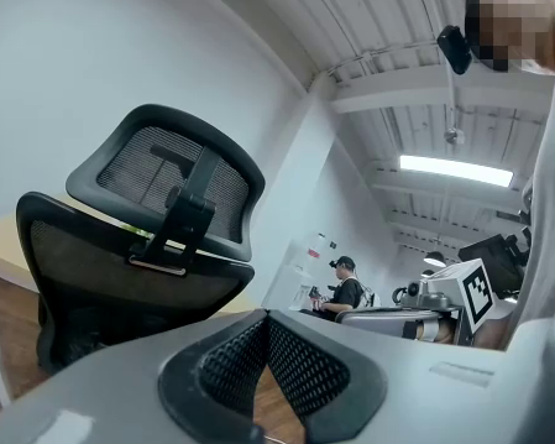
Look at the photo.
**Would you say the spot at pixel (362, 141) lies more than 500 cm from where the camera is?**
No.

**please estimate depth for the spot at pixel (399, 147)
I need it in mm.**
2360 mm.

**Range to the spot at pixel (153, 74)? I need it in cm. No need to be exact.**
91 cm.

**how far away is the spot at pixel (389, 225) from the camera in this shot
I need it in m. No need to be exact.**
4.90 m.

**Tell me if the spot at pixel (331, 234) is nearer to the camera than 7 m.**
Yes.

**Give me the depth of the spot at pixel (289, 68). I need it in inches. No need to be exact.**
61 in.

